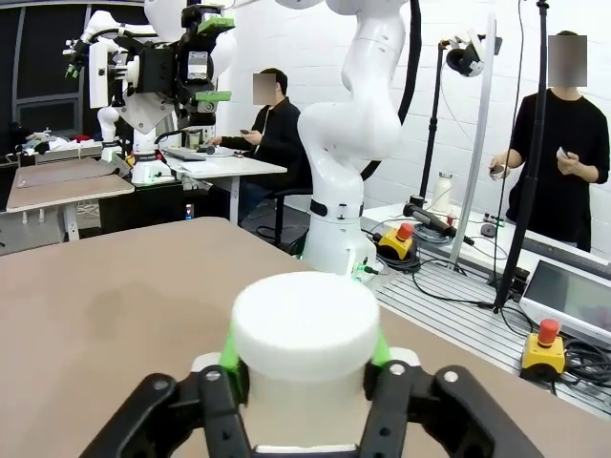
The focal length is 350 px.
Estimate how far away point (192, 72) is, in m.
0.31
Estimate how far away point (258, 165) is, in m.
2.05
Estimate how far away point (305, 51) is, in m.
3.15
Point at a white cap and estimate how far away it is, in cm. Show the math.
Position in the image: (306, 326)
Edges: (233, 326), (378, 326)
Apparent size = 378 - 233 = 145 px
Actual size ≈ 4.9 cm
Depth = focal length × actual size / apparent size = 350 × 4.9 / 145 = 11.8 cm
